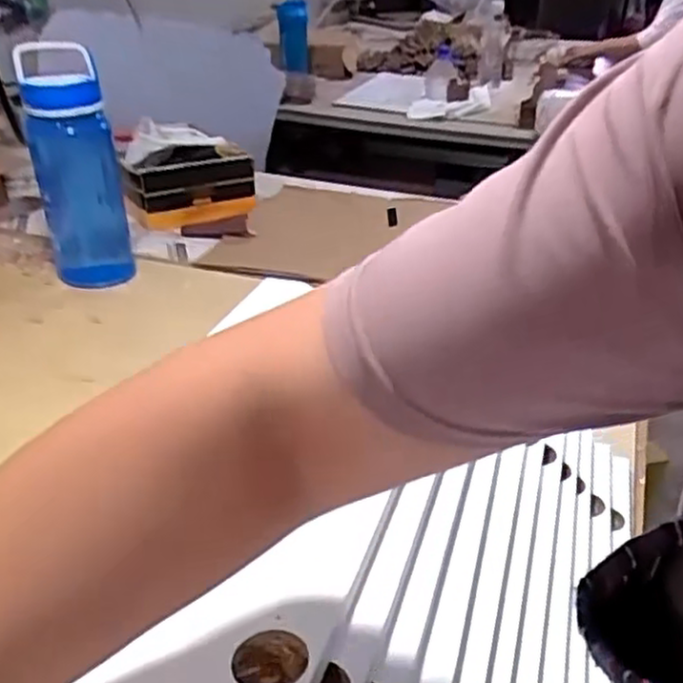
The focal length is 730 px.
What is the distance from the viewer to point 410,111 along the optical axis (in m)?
2.342

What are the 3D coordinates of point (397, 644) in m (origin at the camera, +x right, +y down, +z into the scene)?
(0.028, 0.154, 0.350)

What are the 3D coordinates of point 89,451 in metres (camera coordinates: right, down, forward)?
(-0.078, 0.036, 0.234)

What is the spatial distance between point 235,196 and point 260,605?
3.923ft

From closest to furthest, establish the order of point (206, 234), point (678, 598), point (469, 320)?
point (469, 320)
point (678, 598)
point (206, 234)

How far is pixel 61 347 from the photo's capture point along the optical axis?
92.8cm

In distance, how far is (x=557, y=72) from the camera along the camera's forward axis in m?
2.604

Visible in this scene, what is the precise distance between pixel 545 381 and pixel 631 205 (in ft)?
0.181

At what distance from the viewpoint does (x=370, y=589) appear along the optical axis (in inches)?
13.86

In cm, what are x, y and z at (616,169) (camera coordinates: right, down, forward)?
(7.2, -4.4, 18.9)

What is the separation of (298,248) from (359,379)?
1.203 metres

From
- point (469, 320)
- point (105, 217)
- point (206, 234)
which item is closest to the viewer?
point (469, 320)

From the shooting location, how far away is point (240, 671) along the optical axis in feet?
1.057

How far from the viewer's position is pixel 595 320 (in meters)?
0.199

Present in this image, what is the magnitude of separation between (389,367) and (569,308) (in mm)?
58

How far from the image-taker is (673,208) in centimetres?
18.3

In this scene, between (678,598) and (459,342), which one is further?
(678,598)

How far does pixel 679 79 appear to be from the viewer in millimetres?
185

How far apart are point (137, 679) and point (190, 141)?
125.1cm

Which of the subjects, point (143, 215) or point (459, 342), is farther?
point (143, 215)

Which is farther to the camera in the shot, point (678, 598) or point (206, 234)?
point (206, 234)

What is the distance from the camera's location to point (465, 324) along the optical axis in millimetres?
215
